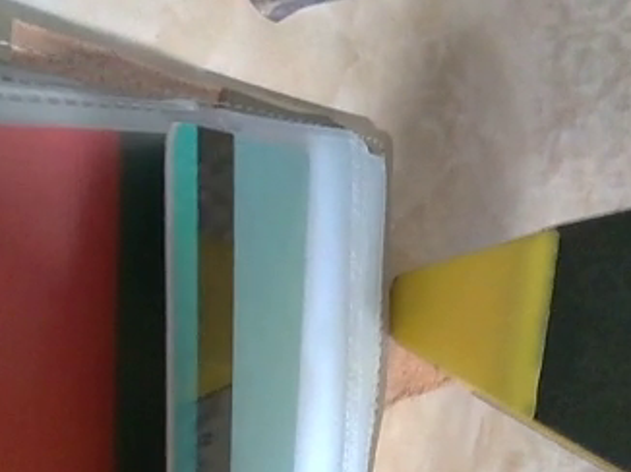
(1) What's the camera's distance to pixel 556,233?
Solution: Roughly 14.5 cm.
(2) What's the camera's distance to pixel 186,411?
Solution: Roughly 8.9 cm.
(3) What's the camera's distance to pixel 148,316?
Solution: Roughly 9.7 cm.
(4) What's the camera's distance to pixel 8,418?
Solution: Roughly 7.9 cm.
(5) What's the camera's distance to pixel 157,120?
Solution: Roughly 9.8 cm.
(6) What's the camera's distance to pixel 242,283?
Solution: Roughly 10.2 cm.
